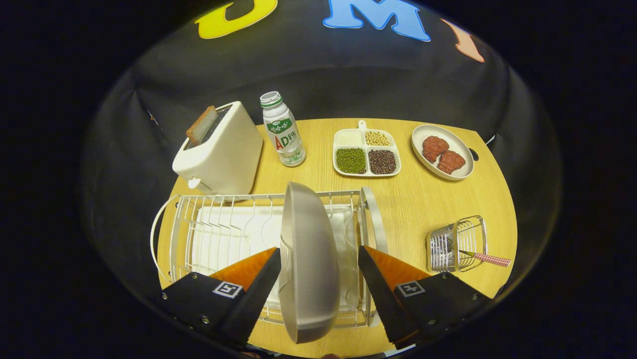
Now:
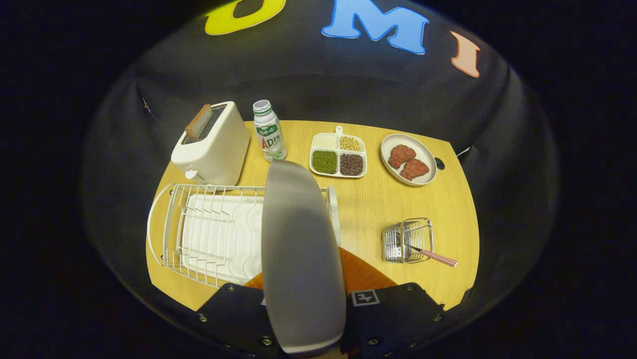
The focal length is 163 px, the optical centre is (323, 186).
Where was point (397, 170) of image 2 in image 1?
[434, 164]
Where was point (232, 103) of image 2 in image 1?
[238, 103]
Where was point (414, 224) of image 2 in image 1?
[463, 224]
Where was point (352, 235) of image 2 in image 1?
[392, 242]
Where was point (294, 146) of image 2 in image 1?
[314, 146]
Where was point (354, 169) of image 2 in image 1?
[386, 166]
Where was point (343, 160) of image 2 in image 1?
[372, 157]
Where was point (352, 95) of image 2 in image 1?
[369, 87]
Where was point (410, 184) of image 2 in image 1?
[450, 179]
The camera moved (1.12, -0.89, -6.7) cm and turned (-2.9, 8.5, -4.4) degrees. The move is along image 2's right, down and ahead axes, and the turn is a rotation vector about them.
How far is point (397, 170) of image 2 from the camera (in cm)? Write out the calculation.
Same point in image 1: (434, 164)
Lens distortion: too large to triangulate
Depth by eye ≈ 44.3 cm
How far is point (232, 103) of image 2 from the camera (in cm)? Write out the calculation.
Same point in image 1: (238, 103)
Lens distortion: too large to triangulate
Depth by eye ≈ 31.0 cm
